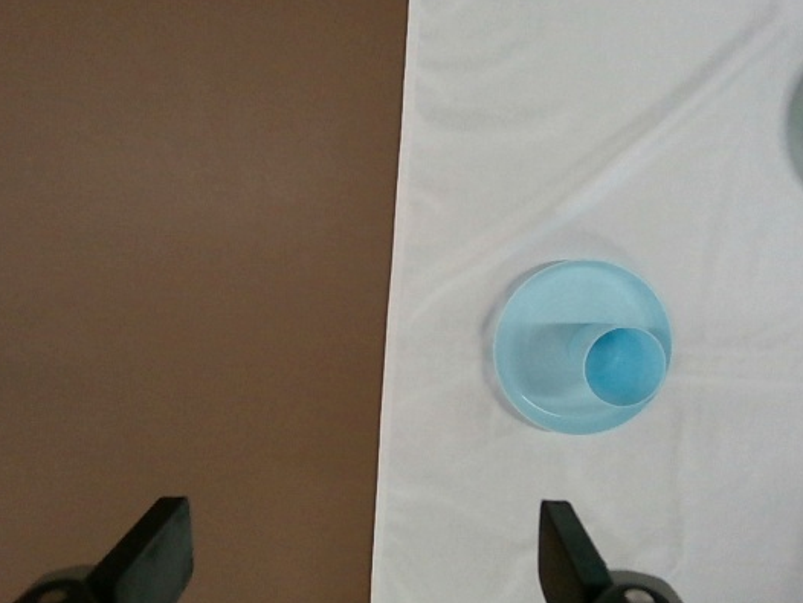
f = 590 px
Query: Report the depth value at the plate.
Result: Depth: 62.7 centimeters.
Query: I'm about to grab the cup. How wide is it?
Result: The cup: about 7.3 centimeters.
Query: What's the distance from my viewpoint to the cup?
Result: I'd estimate 57.6 centimeters.
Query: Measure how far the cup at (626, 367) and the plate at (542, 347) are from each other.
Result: 8.8 centimeters
